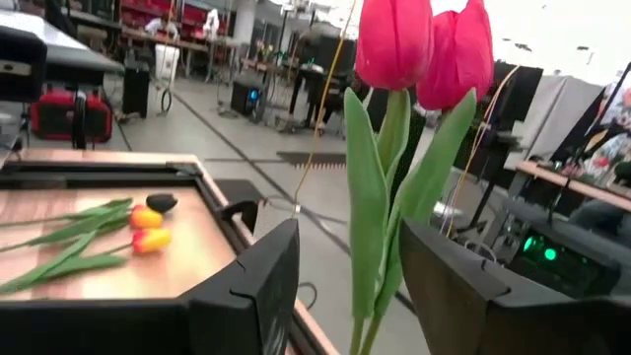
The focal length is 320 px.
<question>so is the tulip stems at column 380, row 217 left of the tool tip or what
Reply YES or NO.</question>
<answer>NO.</answer>
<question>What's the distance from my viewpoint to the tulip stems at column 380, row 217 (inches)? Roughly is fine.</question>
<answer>6 inches.</answer>
